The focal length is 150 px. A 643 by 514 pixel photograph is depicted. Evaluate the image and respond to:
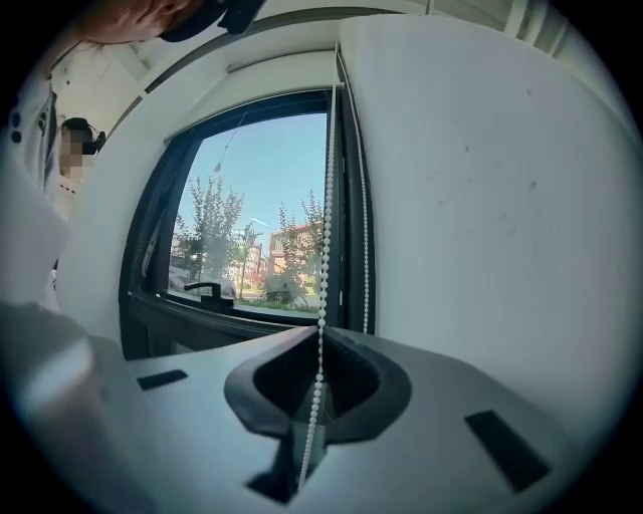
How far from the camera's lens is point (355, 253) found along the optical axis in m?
0.220

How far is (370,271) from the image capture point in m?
0.209

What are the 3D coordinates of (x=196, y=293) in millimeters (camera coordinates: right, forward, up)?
(-386, 381, -119)

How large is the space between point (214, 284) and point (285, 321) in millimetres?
237

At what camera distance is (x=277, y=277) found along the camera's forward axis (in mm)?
375

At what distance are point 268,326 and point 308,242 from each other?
0.704 ft

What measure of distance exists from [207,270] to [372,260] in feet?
1.543

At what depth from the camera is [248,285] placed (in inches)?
15.02

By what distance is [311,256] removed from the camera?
1.219ft

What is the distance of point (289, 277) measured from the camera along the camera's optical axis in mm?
372

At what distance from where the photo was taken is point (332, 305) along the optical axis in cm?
23.8

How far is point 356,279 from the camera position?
21.2 centimetres

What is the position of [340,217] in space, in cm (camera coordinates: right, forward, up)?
(3.3, 27.1, 6.9)

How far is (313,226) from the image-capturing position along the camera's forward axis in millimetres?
383

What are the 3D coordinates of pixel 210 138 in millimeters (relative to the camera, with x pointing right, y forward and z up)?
(-539, 524, 565)
